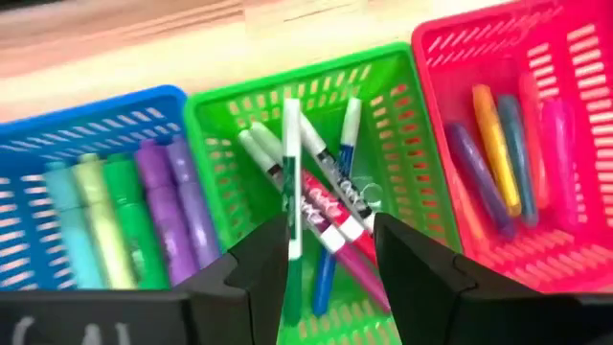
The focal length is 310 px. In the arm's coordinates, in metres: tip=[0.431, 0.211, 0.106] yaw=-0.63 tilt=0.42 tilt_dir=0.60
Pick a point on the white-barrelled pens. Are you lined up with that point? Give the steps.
White-barrelled pens: pixel (316, 182)
Going straight down, the gripper lands at: (309, 213)
Error right in the image: about 0.003 m
Error up in the image: about 0.017 m
Image right, in the arm's axes = (cos(yaw), sin(yaw)) = (cos(-0.63), sin(-0.63)) = (0.808, -0.589)
Image up, in the arm's axes = (-sin(yaw), cos(yaw)) = (0.589, 0.808)
Move = error right * image right + error up * image up = 0.003 * (0.808, -0.589) + 0.017 * (0.589, 0.808) = (0.012, 0.012) m
Target = tip + move = (0.431, 0.211) + (0.012, 0.012) = (0.443, 0.223) m
Distance to move = sqrt(0.012^2 + 0.012^2) = 0.017 m
Lined up (within 0.02 m)? 0.017 < 0.02, so yes
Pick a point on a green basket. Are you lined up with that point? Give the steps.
Green basket: pixel (306, 125)
Going straight down, the gripper lands at: (309, 213)
Error right in the image: about -0.003 m
Error up in the image: about 0.050 m
Image right, in the arm's axes = (cos(yaw), sin(yaw)) = (cos(-0.63), sin(-0.63)) = (0.808, -0.589)
Image up, in the arm's axes = (-sin(yaw), cos(yaw)) = (0.589, 0.808)
Move = error right * image right + error up * image up = -0.003 * (0.808, -0.589) + 0.050 * (0.589, 0.808) = (0.027, 0.042) m
Target = tip + move = (0.431, 0.211) + (0.027, 0.042) = (0.458, 0.253) m
Distance to move = sqrt(0.027^2 + 0.042^2) = 0.050 m
Lined up (within 0.02 m)? 0.050 >= 0.02, so no
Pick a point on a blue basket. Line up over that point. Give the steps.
Blue basket: pixel (57, 125)
Going straight down, the gripper lands at: (309, 213)
Error right in the image: about -0.118 m
Error up in the image: about 0.044 m
Image right, in the arm's axes = (cos(yaw), sin(yaw)) = (cos(-0.63), sin(-0.63)) = (0.808, -0.589)
Image up, in the arm's axes = (-sin(yaw), cos(yaw)) = (0.589, 0.808)
Move = error right * image right + error up * image up = -0.118 * (0.808, -0.589) + 0.044 * (0.589, 0.808) = (-0.069, 0.105) m
Target = tip + move = (0.431, 0.211) + (-0.069, 0.105) = (0.362, 0.316) m
Distance to move = sqrt((-0.069)^2 + 0.105^2) = 0.126 m
Lined up to begin with (within 0.02 m)? 0.126 >= 0.02, so no
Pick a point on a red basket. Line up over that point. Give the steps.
Red basket: pixel (460, 57)
Going straight down, the gripper lands at: (309, 213)
Error right in the image: about 0.094 m
Error up in the image: about 0.095 m
Image right, in the arm's axes = (cos(yaw), sin(yaw)) = (cos(-0.63), sin(-0.63)) = (0.808, -0.589)
Image up, in the arm's axes = (-sin(yaw), cos(yaw)) = (0.589, 0.808)
Move = error right * image right + error up * image up = 0.094 * (0.808, -0.589) + 0.095 * (0.589, 0.808) = (0.132, 0.021) m
Target = tip + move = (0.431, 0.211) + (0.132, 0.021) = (0.563, 0.232) m
Distance to move = sqrt(0.132^2 + 0.021^2) = 0.134 m
Lined up to begin with (within 0.02 m)? 0.134 >= 0.02, so no
